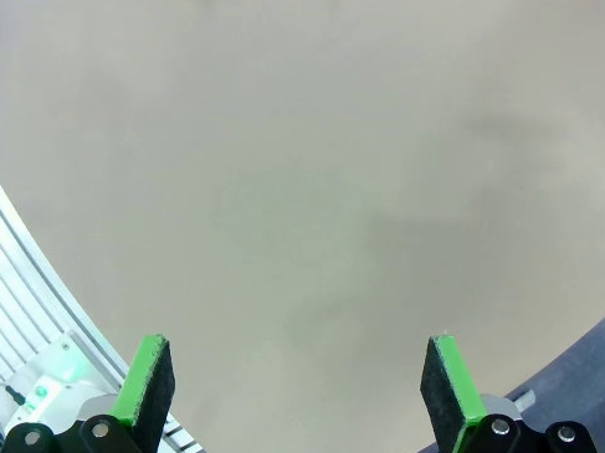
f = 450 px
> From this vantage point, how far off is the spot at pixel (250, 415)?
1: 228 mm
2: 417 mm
2
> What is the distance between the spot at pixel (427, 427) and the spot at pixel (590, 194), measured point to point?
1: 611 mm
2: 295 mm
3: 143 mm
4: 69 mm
2
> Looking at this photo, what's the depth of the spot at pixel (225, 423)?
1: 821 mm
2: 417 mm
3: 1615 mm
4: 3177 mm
2
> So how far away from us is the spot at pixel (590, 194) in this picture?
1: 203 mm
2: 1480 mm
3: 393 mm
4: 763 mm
3
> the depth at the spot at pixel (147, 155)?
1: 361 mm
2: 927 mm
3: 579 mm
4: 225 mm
1
